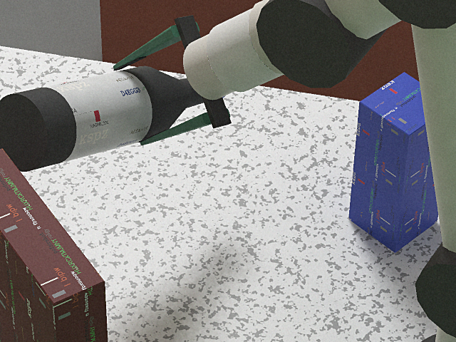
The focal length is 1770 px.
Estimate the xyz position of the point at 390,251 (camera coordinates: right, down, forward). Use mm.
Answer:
(178, 88, 1947)

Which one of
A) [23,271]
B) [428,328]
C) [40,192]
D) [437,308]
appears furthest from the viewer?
[40,192]

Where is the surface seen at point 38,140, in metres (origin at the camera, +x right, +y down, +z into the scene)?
(-0.179, -0.029, 1.678)

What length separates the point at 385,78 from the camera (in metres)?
3.16

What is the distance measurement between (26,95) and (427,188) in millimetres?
478

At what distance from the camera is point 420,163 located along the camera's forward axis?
187.1cm

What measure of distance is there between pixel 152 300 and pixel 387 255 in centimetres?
26.5

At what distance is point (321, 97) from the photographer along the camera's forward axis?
6.973 ft

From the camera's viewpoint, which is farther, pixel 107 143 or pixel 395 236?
pixel 395 236

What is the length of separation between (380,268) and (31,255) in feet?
1.69

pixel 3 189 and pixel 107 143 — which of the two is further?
pixel 107 143

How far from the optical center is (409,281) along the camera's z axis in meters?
1.92

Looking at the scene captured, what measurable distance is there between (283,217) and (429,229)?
0.16 metres

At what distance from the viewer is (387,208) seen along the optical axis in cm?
191.3

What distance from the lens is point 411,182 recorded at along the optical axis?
1880mm

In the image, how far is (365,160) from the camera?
1900mm

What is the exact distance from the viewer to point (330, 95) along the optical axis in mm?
3211

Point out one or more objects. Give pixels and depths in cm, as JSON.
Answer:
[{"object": "box", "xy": [392, 166], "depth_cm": 186.7}]
